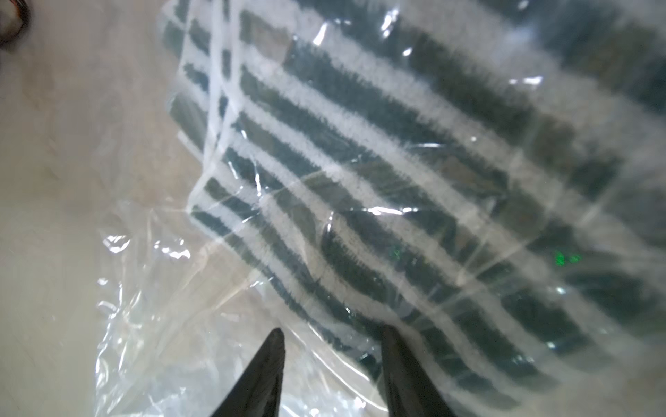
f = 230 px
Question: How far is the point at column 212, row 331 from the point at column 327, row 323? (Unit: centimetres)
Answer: approx 7.5 centimetres

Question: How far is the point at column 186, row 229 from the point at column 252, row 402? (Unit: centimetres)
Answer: approx 11.9 centimetres

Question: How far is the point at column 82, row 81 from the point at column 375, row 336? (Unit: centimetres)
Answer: approx 27.6 centimetres

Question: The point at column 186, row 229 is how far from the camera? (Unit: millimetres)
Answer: Depth: 150 millimetres.

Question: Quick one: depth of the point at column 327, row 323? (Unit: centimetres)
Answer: Estimated at 12.1 centimetres.

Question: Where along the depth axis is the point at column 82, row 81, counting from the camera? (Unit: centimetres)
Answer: The depth is 18.5 centimetres.

